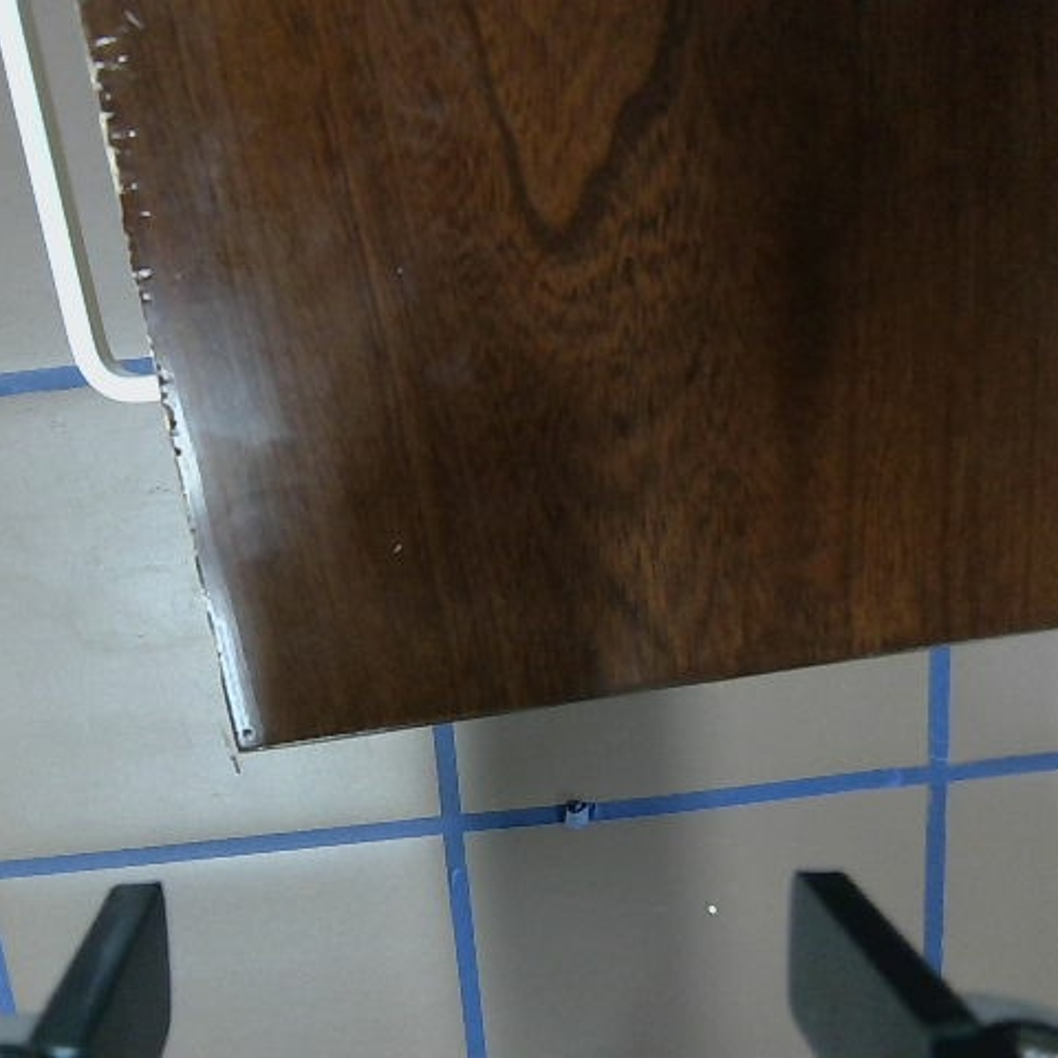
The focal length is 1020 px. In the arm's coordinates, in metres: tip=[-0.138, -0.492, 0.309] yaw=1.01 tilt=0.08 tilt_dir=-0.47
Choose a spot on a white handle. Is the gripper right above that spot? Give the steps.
White handle: at (104, 373)
Going straight down, the gripper lands at: (439, 678)
Error right in the picture: about -0.092 m
Error up in the picture: about 0.078 m
Picture right, in the arm's axes = (cos(yaw), sin(yaw)) = (cos(1.01), sin(1.01)) = (0.532, 0.847)
Picture up, in the arm's axes = (-sin(yaw), cos(yaw)) = (-0.847, 0.532)
Move = error right * picture right + error up * picture up = -0.092 * (0.532, 0.847) + 0.078 * (-0.847, 0.532) = (-0.115, -0.036) m
New position = tip + move = (-0.138, -0.492) + (-0.115, -0.036) = (-0.253, -0.528) m
Distance to move = sqrt((-0.115)^2 + (-0.036)^2) = 0.121 m
Lined up (within 0.02 m)? 0.121 >= 0.02, so no
